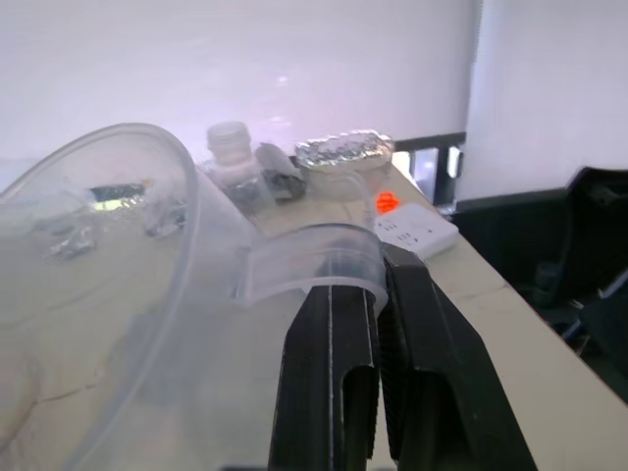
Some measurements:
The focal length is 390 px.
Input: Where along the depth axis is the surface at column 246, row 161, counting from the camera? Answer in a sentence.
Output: The image puts the surface at column 246, row 161 at a depth of 52.1 cm.
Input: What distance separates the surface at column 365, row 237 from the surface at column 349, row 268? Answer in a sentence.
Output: The Euclidean distance from the surface at column 365, row 237 to the surface at column 349, row 268 measures 1.2 cm.
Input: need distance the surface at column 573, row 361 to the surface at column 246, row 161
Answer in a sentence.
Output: The 3D distance between the surface at column 573, row 361 and the surface at column 246, row 161 comes to 42.4 cm.
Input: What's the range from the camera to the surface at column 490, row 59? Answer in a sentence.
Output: In camera coordinates, the surface at column 490, row 59 has a depth of 81.7 cm.
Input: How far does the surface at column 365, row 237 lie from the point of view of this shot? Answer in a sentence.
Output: In camera coordinates, the surface at column 365, row 237 has a depth of 8.5 cm.
